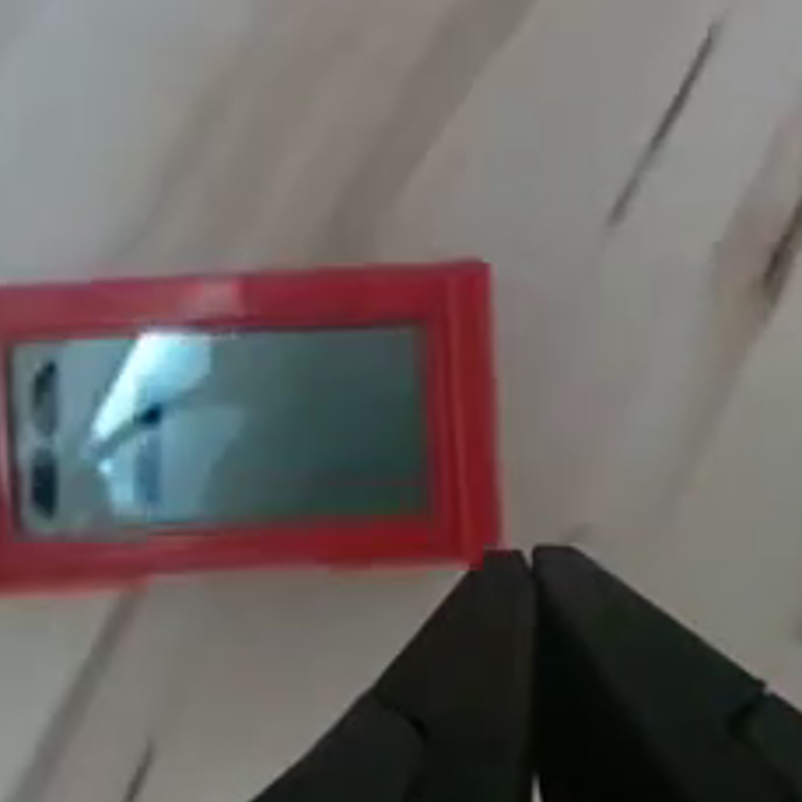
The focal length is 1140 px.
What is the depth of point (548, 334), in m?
0.142
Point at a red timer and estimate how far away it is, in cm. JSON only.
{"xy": [197, 422], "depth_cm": 12.8}
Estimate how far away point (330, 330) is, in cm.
13.0
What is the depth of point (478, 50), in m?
0.140
